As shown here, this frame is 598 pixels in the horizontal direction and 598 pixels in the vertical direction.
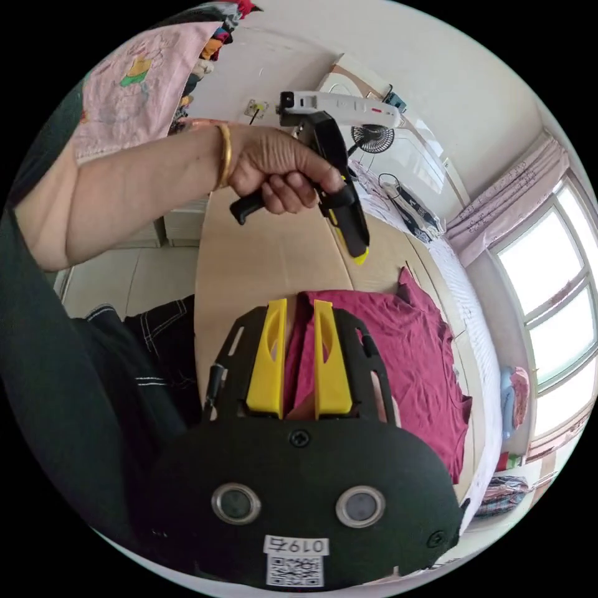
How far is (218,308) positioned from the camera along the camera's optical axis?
182 mm

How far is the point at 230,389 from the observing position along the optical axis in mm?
63

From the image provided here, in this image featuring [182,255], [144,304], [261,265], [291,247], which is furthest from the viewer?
[182,255]

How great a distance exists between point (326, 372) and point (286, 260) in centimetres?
19.9

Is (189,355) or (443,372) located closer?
(189,355)

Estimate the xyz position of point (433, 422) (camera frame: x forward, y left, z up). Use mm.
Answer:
(226, -261, -228)

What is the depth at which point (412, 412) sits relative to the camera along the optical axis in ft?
0.71

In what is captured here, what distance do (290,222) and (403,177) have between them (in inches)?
44.68

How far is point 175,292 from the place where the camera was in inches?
26.19

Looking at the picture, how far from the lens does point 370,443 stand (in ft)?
0.13

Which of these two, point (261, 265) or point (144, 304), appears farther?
point (144, 304)

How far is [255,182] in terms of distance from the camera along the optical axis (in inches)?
5.80

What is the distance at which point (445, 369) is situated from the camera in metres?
0.31

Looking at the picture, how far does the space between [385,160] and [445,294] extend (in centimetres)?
80.7

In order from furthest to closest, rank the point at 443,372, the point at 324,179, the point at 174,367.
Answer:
the point at 443,372, the point at 174,367, the point at 324,179

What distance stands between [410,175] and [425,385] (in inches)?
50.12

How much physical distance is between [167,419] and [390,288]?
0.41 m

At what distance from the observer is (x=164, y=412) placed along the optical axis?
0.12m

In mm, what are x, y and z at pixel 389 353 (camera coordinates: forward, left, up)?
(244, -145, -78)

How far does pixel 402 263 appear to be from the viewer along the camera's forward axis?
432 millimetres

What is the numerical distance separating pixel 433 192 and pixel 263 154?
1.63 m

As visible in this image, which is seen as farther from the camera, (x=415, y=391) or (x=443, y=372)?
(x=443, y=372)

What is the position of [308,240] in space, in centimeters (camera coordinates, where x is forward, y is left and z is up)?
(28.5, -2.0, 10.5)
